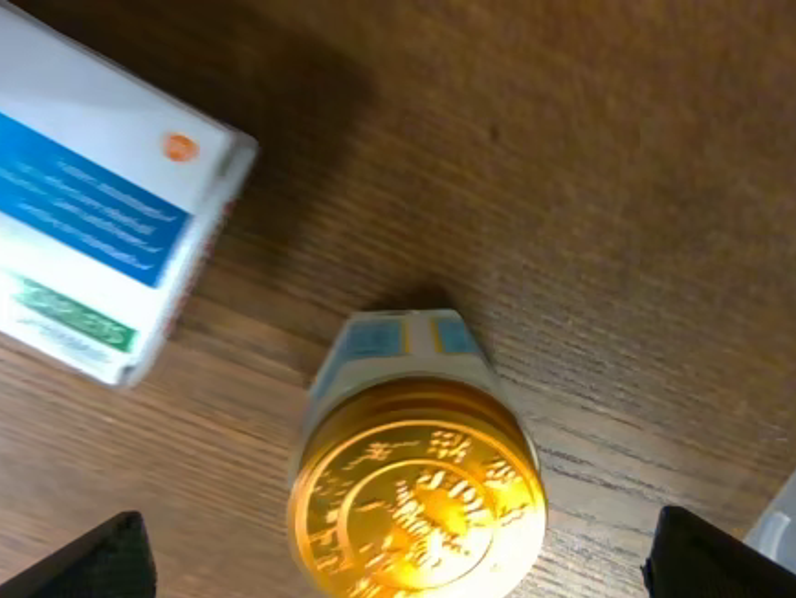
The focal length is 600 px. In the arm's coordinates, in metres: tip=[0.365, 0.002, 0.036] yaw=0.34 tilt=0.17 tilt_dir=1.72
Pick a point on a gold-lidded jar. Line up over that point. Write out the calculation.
Gold-lidded jar: pixel (415, 507)
Going straight down, the gripper lands at: (401, 542)
Error right in the image ≈ 0.002 m
Error up in the image ≈ 0.011 m
Image right, in the arm's axes = (cos(yaw), sin(yaw)) = (cos(0.34), sin(0.34)) = (0.943, 0.333)
Image up, in the arm's axes = (-sin(yaw), cos(yaw)) = (-0.333, 0.943)
Move = error right · image right + error up · image up = 0.002 · (0.943, 0.333) + 0.011 · (-0.333, 0.943) = (-0.002, 0.011) m
New position = tip + move = (0.365, 0.002) + (-0.002, 0.011) = (0.363, 0.013) m
Distance to move = √((-0.002)² + 0.011²) = 0.011 m
Lined up to begin with (within 0.02 m)? 0.011 < 0.02, so yes
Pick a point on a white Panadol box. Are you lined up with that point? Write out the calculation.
White Panadol box: pixel (28, 184)
Going straight down, the gripper lands at: (401, 542)
Error right in the image ≈ -0.059 m
Error up in the image ≈ 0.055 m
Image right, in the arm's axes = (cos(yaw), sin(yaw)) = (cos(0.34), sin(0.34)) = (0.943, 0.333)
Image up, in the arm's axes = (-sin(yaw), cos(yaw)) = (-0.333, 0.943)
Move = error right · image right + error up · image up = -0.059 · (0.943, 0.333) + 0.055 · (-0.333, 0.943) = (-0.074, 0.032) m
New position = tip + move = (0.365, 0.002) + (-0.074, 0.032) = (0.291, 0.034) m
Distance to move = √((-0.074)² + 0.032²) = 0.081 m
Lined up (within 0.02 m)? 0.081 ≥ 0.02, so no
